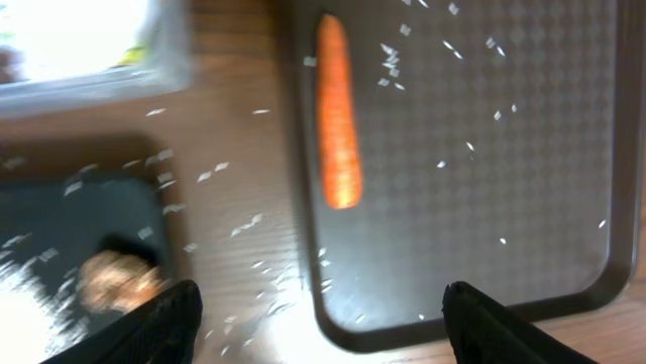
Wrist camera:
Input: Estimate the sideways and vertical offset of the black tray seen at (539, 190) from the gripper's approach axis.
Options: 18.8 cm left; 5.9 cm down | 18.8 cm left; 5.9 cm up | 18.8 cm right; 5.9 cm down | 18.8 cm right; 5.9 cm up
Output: 18.8 cm right; 5.9 cm down
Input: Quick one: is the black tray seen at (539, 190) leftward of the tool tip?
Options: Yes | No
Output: No
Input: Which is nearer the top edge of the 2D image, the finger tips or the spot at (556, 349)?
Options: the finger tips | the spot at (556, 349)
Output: the finger tips
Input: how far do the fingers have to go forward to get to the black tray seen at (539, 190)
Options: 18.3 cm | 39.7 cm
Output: 18.3 cm
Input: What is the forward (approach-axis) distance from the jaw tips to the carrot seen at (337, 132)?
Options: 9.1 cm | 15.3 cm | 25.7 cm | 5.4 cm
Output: 15.3 cm
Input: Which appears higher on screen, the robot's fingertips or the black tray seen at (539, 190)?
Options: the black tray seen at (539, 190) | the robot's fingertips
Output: the black tray seen at (539, 190)
